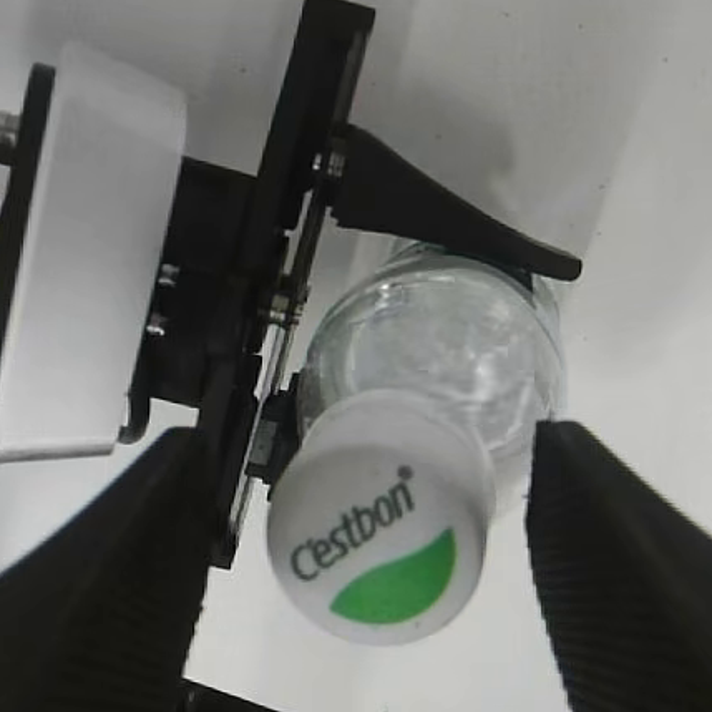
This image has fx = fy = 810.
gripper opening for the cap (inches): 1.2
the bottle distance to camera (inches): 6.2
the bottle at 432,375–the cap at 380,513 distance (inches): 1.9
